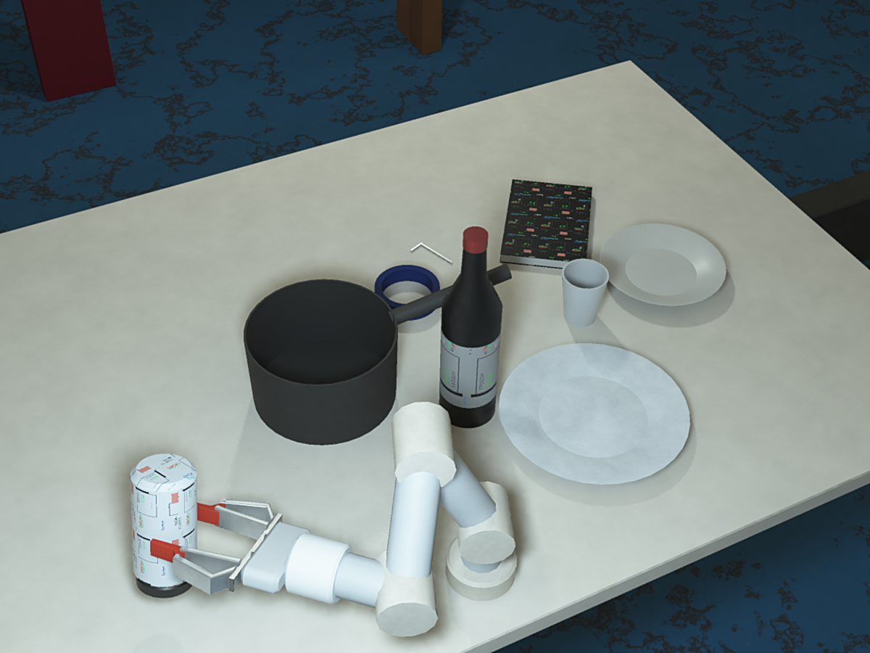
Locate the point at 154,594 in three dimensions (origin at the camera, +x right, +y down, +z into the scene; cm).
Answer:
(-31.0, 29.6, 136.4)

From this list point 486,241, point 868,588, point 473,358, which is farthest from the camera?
point 868,588

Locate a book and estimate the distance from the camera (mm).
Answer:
(546, 224), 1919 mm

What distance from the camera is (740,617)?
7.071 feet

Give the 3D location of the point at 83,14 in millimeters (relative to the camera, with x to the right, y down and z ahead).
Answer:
(-901, -799, 3157)

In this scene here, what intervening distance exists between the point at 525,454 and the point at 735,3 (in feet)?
8.299

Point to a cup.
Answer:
(583, 291)

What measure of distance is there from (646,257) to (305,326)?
0.541 metres

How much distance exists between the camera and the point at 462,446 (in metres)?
1.611

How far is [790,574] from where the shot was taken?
7.293 feet

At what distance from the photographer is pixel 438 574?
1467mm

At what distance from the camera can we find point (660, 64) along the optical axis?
3.451 meters

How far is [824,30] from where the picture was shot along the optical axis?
3601 millimetres

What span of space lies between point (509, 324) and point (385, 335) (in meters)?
0.203

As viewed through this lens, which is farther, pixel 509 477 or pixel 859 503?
pixel 859 503

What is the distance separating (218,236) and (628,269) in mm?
631

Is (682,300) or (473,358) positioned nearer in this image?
(473,358)

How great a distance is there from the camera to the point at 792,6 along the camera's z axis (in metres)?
3.696

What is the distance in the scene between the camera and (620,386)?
1688mm
